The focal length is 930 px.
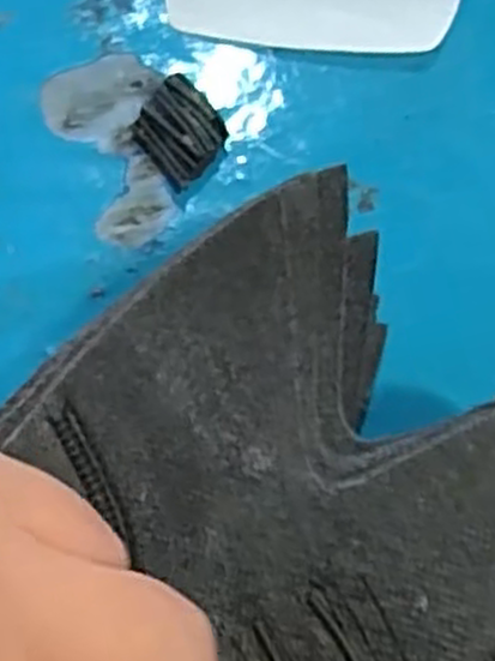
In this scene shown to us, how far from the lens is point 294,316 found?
0.204 metres

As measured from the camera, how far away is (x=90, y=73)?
0.277 metres

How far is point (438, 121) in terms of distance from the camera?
282 mm

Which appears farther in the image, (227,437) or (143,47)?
(143,47)

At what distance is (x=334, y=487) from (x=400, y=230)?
0.337 feet

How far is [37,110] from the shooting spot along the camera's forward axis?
0.273m

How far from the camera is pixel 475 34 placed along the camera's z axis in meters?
0.292

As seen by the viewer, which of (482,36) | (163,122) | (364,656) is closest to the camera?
(364,656)

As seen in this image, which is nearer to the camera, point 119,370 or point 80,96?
point 119,370

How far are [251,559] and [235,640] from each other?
0.047 ft

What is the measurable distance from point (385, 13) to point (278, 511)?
169 millimetres

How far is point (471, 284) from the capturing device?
0.884 feet

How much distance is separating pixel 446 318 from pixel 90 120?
0.386ft

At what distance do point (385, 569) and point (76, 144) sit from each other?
150mm

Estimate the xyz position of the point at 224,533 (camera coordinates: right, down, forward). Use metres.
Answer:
(-0.005, 0.039, 0.189)

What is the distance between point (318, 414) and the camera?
204mm

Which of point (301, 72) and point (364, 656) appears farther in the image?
point (301, 72)

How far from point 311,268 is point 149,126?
8.5cm

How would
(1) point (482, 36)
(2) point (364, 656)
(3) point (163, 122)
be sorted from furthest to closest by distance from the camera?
(1) point (482, 36) → (3) point (163, 122) → (2) point (364, 656)

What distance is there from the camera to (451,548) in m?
0.190

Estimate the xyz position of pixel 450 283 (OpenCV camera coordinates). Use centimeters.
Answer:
(5.6, -1.4, 26.9)

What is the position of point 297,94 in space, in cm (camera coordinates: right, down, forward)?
(1.6, -7.2, 28.1)

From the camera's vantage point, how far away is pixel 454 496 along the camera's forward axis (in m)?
0.192
